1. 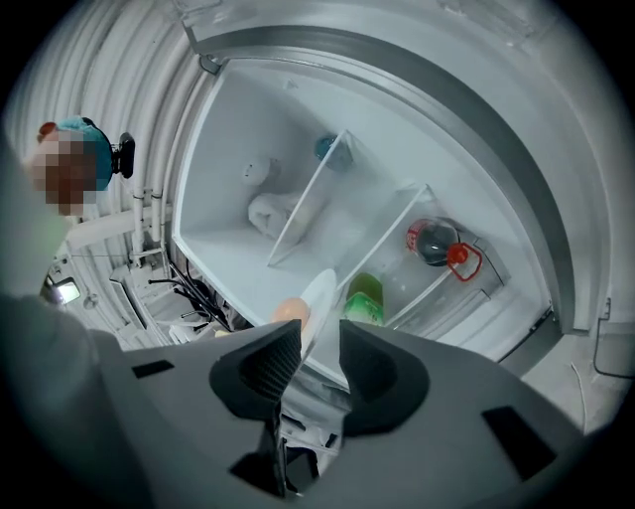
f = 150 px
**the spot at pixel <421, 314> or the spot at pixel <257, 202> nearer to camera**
spot at pixel <421, 314>

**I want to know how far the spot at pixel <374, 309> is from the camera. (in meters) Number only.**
0.37

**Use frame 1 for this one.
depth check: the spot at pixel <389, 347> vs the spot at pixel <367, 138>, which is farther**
spot at pixel <367, 138>

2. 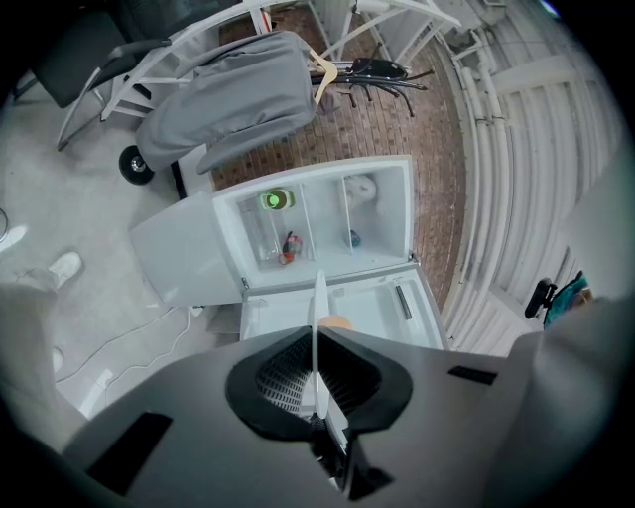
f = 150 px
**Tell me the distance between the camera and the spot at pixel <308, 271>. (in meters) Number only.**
0.73

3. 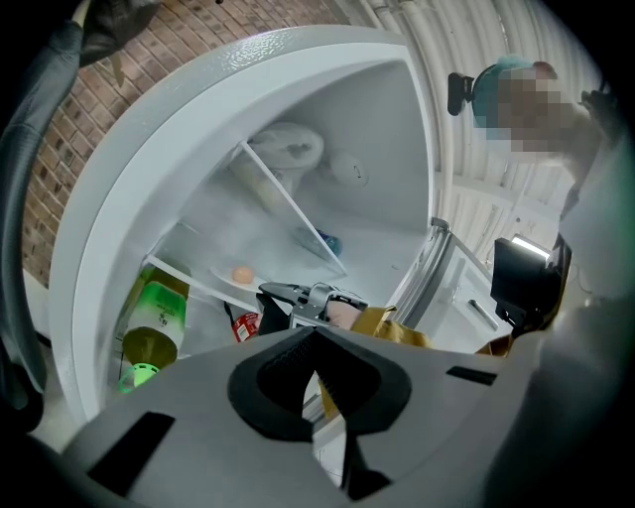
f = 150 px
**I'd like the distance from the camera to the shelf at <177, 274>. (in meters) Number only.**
0.16

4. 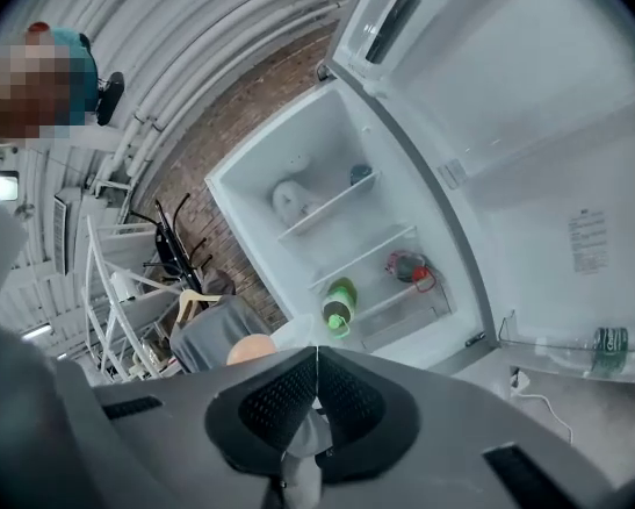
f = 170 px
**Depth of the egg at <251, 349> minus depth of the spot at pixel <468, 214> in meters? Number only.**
-0.10

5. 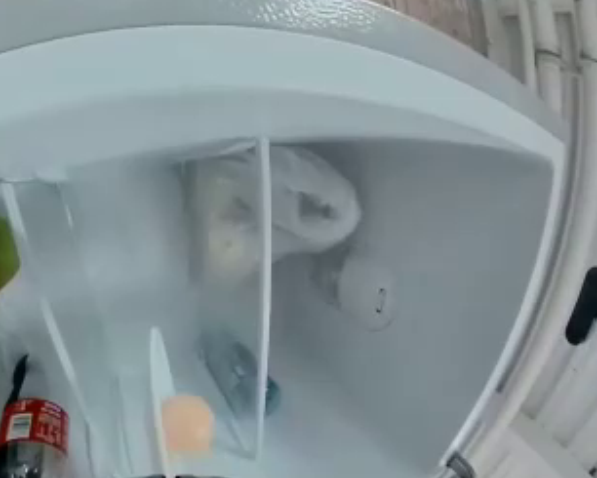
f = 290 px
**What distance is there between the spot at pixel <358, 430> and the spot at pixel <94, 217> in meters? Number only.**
0.55

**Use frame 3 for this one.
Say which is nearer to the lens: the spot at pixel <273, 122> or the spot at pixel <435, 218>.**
spot at pixel <273, 122>

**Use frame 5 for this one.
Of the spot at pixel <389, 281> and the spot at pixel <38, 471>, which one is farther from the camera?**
spot at pixel <389, 281>

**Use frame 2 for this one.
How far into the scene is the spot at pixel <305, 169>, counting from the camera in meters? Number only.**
0.50

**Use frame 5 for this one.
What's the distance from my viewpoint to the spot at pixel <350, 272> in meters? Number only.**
0.47

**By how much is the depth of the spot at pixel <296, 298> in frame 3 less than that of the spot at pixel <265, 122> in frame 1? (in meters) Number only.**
0.07

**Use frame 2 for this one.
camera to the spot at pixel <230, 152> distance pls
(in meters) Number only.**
0.53

